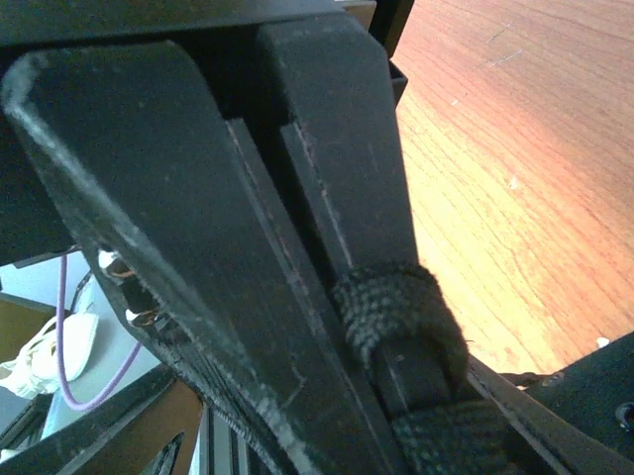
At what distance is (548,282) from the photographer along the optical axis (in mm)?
183

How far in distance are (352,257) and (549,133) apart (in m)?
0.218

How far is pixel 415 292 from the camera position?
0.158 feet

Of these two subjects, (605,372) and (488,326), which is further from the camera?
(488,326)

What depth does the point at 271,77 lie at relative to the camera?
0.173ft

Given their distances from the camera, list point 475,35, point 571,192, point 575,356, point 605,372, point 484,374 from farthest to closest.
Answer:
1. point 475,35
2. point 571,192
3. point 575,356
4. point 605,372
5. point 484,374

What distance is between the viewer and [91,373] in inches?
22.59

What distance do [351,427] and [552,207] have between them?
19.5 cm

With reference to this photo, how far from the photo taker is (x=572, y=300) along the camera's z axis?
0.565ft

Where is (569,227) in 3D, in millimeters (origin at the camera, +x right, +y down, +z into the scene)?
(122, -5, 187)

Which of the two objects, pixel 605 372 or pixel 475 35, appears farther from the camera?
pixel 475 35

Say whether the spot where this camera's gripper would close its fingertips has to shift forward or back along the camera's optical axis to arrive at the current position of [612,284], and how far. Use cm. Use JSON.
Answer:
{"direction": "forward", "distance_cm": 6.9}

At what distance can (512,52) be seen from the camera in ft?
0.852

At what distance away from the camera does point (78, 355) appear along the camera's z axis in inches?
22.59

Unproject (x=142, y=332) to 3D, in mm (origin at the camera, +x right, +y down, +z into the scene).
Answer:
(-34, 19, 74)

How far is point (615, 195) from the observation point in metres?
0.178

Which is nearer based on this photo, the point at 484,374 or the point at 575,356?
the point at 484,374

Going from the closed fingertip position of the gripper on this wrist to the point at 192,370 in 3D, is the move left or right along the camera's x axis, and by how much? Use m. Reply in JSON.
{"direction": "left", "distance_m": 0.023}

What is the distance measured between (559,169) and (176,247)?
0.717 ft

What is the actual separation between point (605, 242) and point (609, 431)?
0.310 feet

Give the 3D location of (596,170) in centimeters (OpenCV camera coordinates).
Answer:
(13.7, -3.3, 18.9)

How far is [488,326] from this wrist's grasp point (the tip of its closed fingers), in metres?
0.130

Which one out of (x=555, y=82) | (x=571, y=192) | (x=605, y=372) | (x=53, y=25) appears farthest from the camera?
(x=555, y=82)

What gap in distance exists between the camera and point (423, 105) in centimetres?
30.2

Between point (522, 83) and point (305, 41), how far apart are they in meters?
0.240

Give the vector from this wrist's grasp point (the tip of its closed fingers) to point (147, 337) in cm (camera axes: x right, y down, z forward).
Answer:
(-3.4, -1.4, -2.1)

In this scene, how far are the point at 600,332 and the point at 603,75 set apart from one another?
14.0cm
